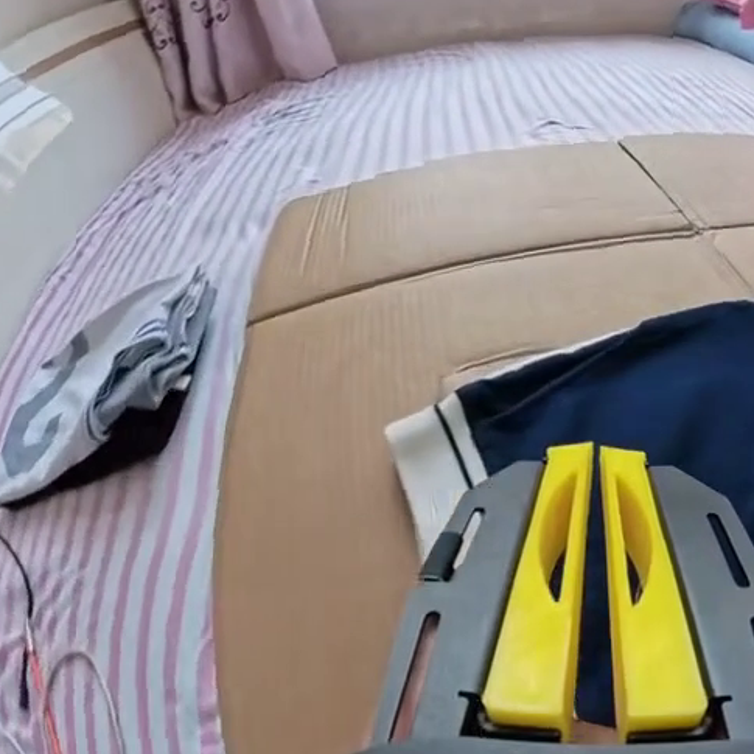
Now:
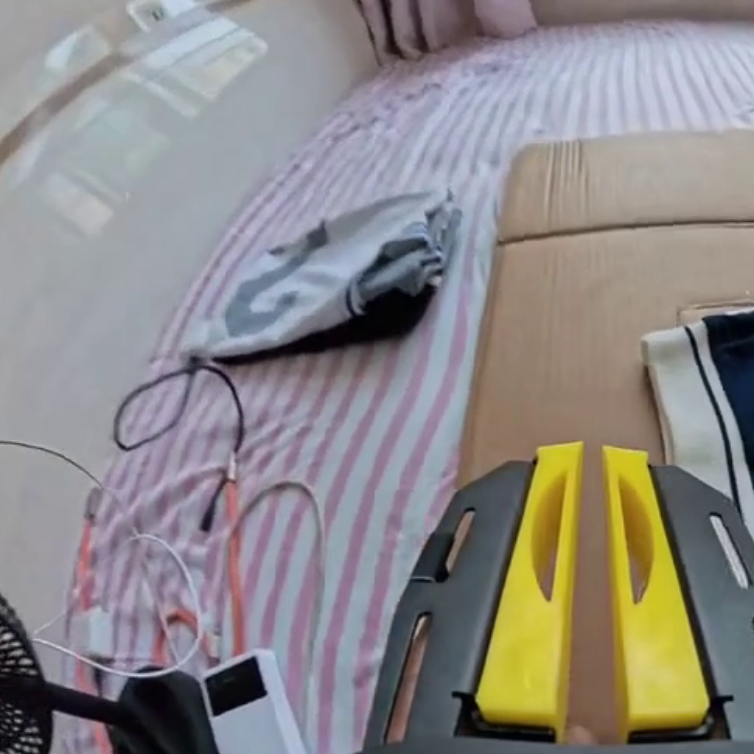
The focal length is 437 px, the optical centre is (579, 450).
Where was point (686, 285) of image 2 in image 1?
[450, 342]
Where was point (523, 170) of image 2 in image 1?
[284, 229]
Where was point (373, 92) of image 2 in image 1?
[165, 155]
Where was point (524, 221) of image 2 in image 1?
[278, 292]
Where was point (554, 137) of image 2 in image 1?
[326, 185]
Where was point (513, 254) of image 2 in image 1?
[262, 335]
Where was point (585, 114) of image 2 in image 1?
[364, 154]
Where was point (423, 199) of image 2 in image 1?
[171, 285]
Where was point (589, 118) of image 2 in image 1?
[368, 158]
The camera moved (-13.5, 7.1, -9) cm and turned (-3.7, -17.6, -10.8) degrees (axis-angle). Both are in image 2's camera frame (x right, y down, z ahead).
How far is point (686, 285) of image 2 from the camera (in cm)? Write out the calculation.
In image 1: (450, 342)
Lens distortion: too large to triangulate
Estimated depth ~ 65.1 cm
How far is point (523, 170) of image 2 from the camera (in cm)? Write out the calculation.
In image 1: (284, 229)
Lens distortion: too large to triangulate
Estimated depth ~ 90.3 cm
